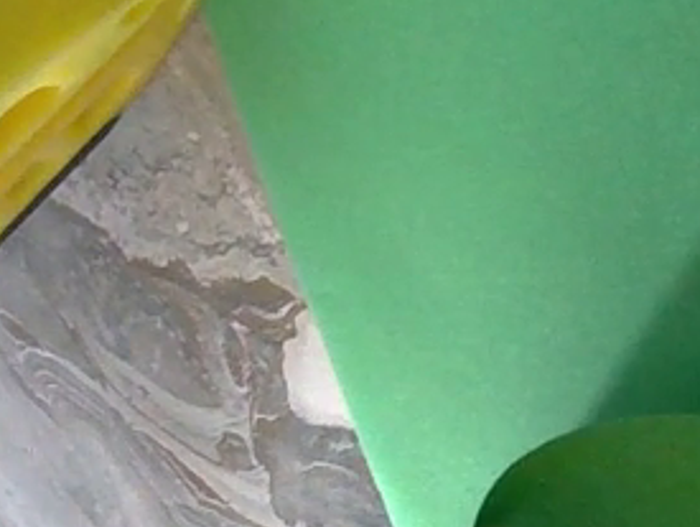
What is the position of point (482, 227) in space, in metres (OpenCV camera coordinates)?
(0.012, -0.003, 0.091)

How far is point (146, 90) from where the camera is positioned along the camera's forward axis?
0.405ft

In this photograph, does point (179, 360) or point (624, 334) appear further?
point (179, 360)

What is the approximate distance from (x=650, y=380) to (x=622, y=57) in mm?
28

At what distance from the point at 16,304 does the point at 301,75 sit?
4.22 inches

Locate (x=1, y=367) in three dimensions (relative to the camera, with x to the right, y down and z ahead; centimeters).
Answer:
(-7.0, 2.1, 21.0)

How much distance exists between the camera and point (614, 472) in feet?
0.272

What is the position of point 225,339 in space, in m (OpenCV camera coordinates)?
(-0.016, 0.010, 0.136)

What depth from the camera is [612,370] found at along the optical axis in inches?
3.39

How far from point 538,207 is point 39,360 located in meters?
0.132

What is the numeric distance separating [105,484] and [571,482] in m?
0.128

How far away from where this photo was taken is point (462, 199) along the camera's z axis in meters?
0.091

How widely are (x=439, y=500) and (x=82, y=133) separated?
0.187 feet

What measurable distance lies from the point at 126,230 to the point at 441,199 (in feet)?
0.213

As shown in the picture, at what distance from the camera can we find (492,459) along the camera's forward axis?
0.341ft

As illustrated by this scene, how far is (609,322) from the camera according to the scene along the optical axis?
0.276 ft

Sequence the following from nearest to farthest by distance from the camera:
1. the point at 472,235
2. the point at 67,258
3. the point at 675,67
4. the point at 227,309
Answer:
the point at 675,67
the point at 472,235
the point at 227,309
the point at 67,258

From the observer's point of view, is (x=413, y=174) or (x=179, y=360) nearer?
(x=413, y=174)

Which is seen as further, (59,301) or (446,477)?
(59,301)

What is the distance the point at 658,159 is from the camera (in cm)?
7.3

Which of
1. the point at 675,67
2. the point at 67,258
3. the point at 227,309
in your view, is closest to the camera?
the point at 675,67

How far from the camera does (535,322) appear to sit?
0.091m

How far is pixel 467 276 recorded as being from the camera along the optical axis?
0.095 meters
